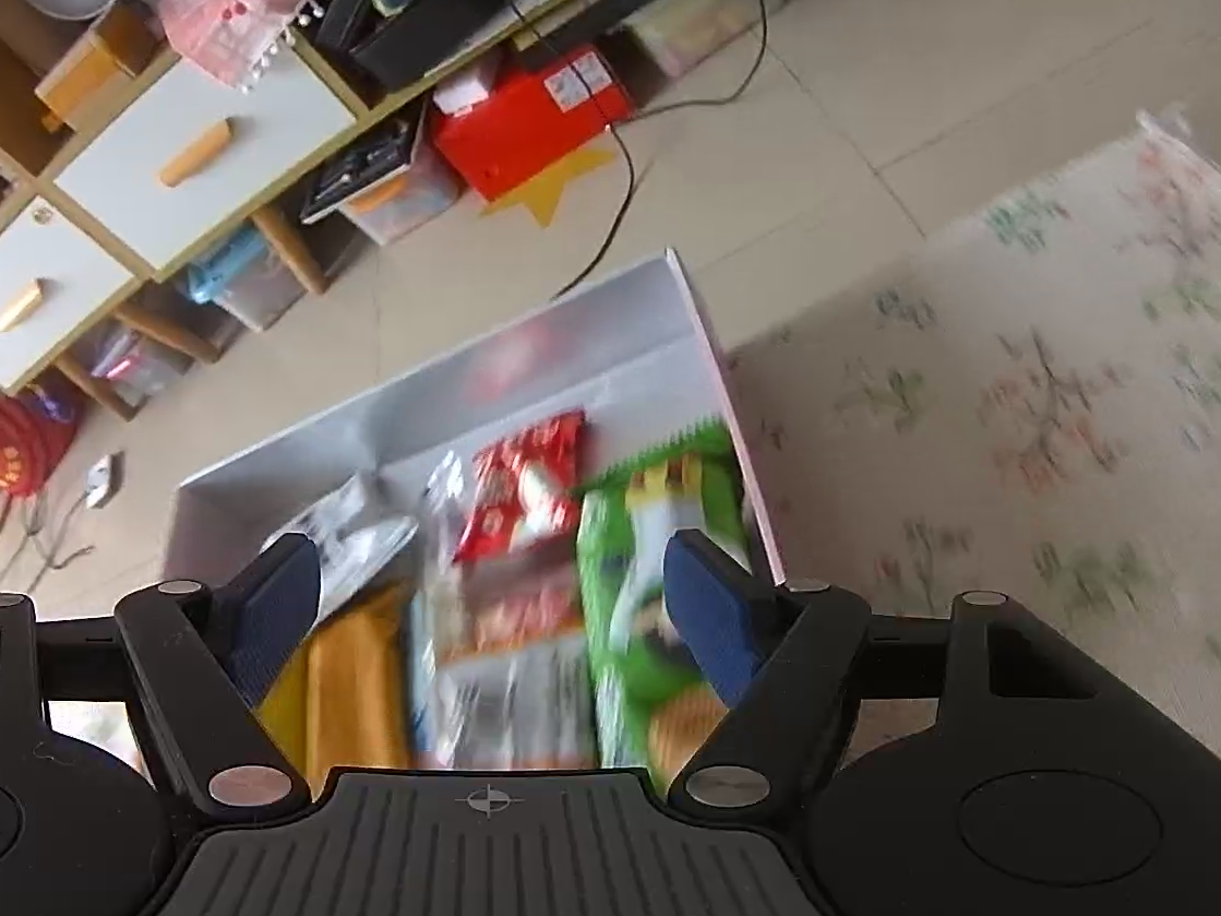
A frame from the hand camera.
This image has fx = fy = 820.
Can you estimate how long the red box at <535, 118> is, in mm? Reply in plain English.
I'd put the red box at <535, 118> at 225 millimetres.
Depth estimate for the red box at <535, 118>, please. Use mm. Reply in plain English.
It's roughly 941 millimetres from the lens.
